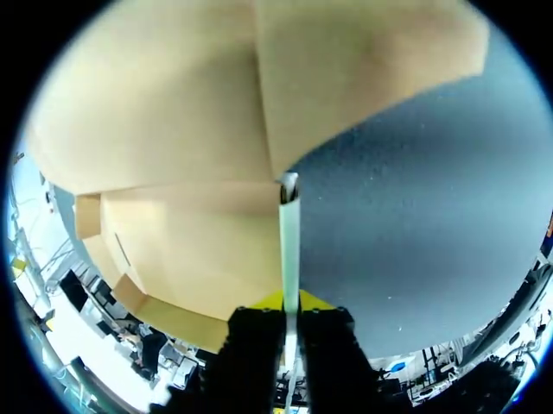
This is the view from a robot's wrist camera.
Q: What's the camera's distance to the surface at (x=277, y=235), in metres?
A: approximately 0.101 m
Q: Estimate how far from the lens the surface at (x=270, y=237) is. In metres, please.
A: approximately 0.103 m
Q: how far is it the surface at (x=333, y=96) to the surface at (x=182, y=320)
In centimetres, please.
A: approximately 21.8 cm
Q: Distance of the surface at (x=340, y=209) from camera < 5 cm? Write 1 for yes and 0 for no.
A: 0
